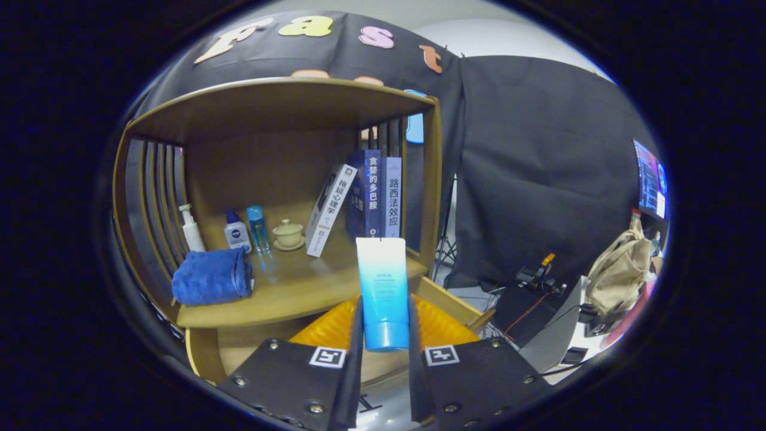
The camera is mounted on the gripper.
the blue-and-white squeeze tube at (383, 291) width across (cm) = 3.4
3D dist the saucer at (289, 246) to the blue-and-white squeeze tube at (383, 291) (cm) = 40.2
